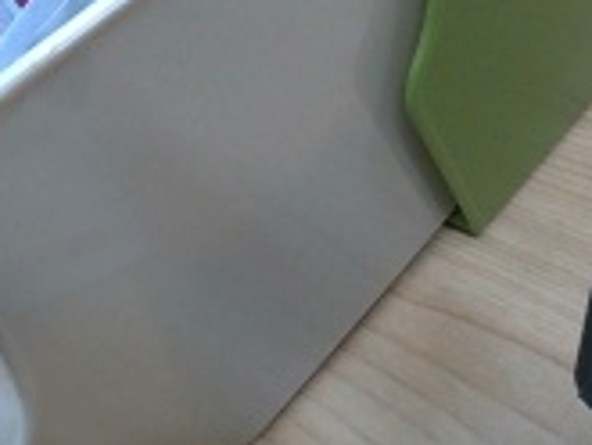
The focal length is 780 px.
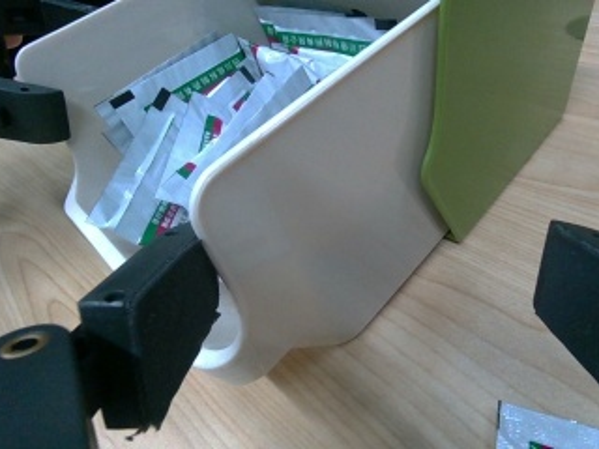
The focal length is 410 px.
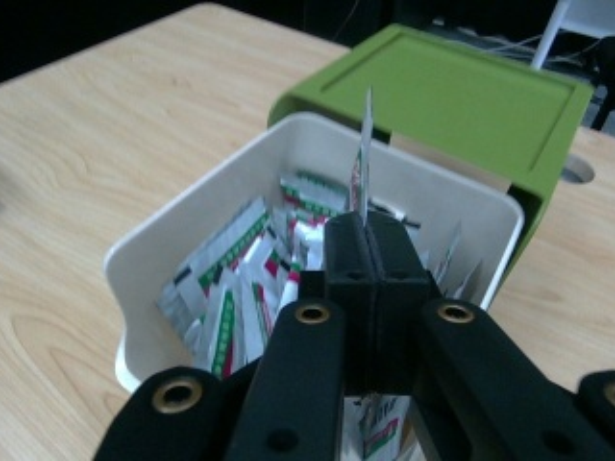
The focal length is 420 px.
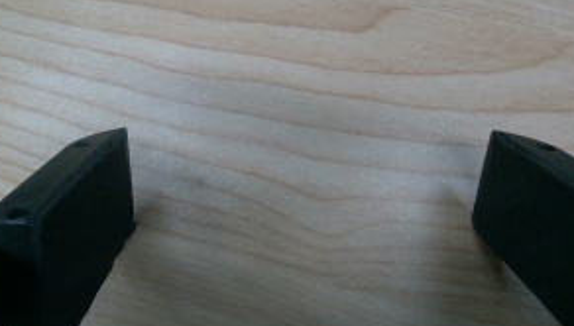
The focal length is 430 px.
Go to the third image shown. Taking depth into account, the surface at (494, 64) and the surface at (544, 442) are 27 cm apart.
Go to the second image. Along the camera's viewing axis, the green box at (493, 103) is 15 cm out.
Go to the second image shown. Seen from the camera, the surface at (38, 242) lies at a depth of 27 cm.
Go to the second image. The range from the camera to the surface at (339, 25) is 19 cm.
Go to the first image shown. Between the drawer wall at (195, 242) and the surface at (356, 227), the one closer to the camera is the drawer wall at (195, 242).
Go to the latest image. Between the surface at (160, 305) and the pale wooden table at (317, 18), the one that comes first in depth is the surface at (160, 305).
